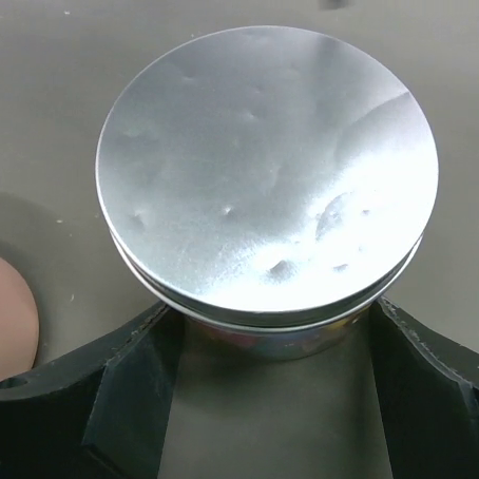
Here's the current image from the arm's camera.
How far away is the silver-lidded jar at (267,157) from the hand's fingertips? 66 mm
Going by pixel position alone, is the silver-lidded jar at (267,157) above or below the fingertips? above
